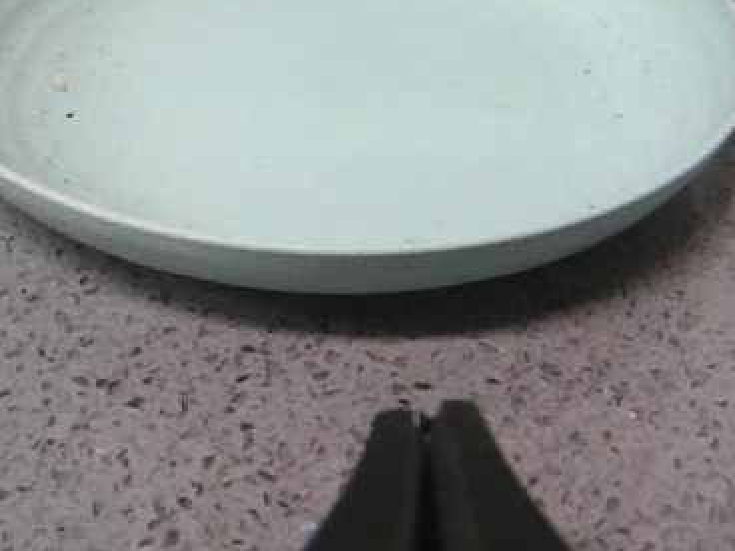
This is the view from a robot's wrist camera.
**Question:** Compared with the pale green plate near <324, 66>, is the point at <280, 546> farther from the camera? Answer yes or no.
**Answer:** No

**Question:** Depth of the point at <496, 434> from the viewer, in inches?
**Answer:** Approximately 6.9 in

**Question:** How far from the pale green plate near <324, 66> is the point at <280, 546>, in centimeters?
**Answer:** Approximately 14.3 cm

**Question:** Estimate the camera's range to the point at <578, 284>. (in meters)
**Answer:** Approximately 0.204 m

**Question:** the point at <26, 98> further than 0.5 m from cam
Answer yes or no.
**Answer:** No

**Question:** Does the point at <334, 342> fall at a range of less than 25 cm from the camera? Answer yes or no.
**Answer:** Yes

